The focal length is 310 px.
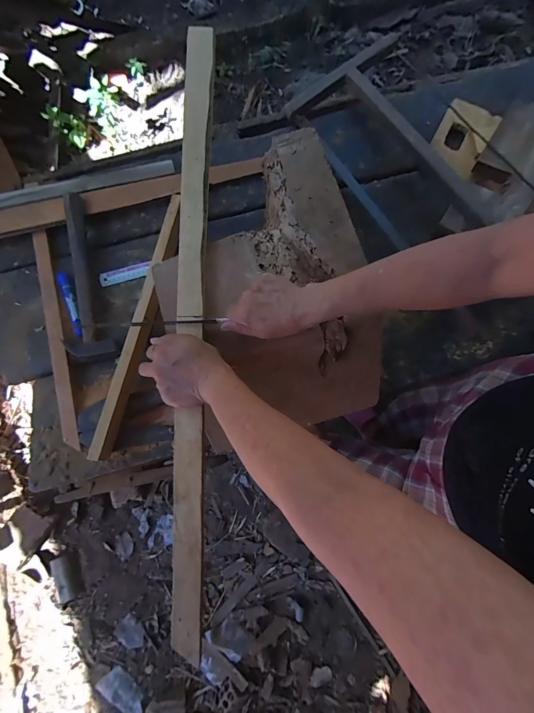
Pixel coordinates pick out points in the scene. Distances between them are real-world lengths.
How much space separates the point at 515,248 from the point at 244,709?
151.5 cm

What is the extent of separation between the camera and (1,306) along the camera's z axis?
621mm

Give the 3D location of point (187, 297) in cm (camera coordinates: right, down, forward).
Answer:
(-11.1, -8.2, 43.9)

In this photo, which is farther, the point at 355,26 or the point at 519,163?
the point at 355,26

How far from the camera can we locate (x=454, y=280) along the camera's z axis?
12.78 inches

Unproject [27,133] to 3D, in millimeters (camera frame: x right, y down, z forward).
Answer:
(-1104, -1023, 1437)

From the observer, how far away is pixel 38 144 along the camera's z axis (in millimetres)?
1415

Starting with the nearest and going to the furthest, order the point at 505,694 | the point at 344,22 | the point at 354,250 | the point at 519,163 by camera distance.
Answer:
the point at 505,694 < the point at 354,250 < the point at 519,163 < the point at 344,22

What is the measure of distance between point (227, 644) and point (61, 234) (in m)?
1.345

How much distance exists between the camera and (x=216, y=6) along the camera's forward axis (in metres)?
1.654

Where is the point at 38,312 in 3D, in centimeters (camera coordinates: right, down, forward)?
(-45.2, -8.7, 61.8)

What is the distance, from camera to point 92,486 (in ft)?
1.976

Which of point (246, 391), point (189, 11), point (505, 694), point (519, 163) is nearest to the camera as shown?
point (505, 694)

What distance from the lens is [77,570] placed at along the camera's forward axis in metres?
1.064

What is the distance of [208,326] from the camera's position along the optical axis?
445 millimetres

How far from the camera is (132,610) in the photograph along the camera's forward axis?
1.066 meters

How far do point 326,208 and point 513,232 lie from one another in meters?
0.273

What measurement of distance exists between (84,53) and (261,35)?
0.821m

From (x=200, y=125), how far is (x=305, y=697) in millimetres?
1655

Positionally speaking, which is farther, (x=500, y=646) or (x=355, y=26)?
(x=355, y=26)

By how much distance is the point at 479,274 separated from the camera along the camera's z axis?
1.022ft

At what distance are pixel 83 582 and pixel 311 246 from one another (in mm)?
1303
